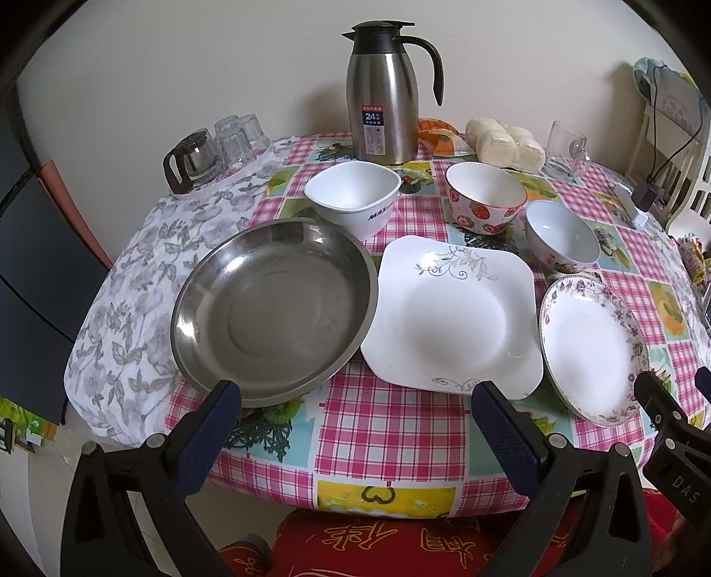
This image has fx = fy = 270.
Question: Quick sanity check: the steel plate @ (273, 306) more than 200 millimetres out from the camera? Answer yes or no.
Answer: Yes.

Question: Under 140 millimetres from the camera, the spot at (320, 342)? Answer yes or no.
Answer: No.

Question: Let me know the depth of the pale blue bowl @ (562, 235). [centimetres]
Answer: Roughly 29 centimetres from the viewpoint.

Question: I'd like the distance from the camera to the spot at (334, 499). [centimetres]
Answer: I'd estimate 18 centimetres.

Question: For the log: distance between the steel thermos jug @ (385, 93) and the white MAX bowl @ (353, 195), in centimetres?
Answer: I get 19 centimetres.

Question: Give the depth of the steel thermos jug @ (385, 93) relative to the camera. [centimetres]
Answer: Maybe 34 centimetres.

